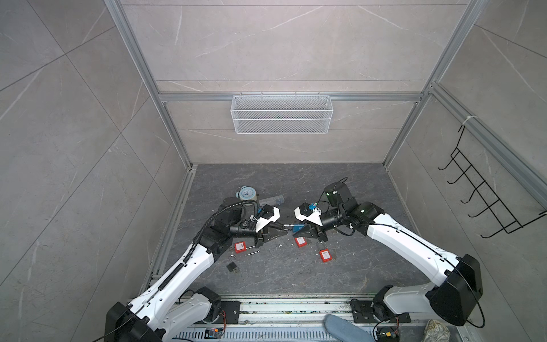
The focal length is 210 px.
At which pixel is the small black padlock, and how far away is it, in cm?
(232, 267), 85.2 cm
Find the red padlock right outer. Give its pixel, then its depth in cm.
(326, 256), 87.1 cm
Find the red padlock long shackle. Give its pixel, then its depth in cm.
(240, 247), 89.2 cm
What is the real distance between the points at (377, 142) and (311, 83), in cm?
51.5
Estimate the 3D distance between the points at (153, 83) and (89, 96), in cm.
30.4
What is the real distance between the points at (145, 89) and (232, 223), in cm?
73.0
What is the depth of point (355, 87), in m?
0.920
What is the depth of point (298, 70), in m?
0.866
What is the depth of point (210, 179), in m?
1.159
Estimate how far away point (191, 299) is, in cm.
61.0
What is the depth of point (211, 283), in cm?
82.0
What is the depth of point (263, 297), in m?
0.807
